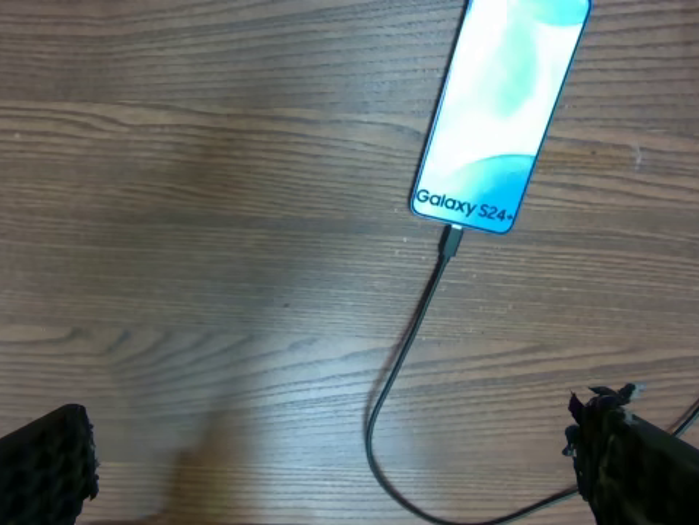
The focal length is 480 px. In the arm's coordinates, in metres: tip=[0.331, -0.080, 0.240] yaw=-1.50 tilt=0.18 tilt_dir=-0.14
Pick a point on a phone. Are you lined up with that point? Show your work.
Phone: at (519, 34)
Going straight down, the gripper lands at: (307, 215)
Offset right in the image ≈ 0.133 m
Offset up in the image ≈ 0.118 m
Image right, in the arm's axes = (cos(yaw), sin(yaw)) = (cos(-1.50), sin(-1.50)) = (0.071, -0.997)
Image up, in the arm's axes = (-sin(yaw), cos(yaw)) = (0.997, 0.071)
Move = offset right * image right + offset up * image up = 0.133 * (0.071, -0.997) + 0.118 * (0.997, 0.071) = (0.127, -0.124) m
Goal = tip + move = (0.331, -0.080) + (0.127, -0.124) = (0.458, -0.204) m
Length of the move = sqrt(0.127^2 + (-0.124)^2) = 0.177 m
Lined up (within 0.02 m)? 0.177 >= 0.02, so no
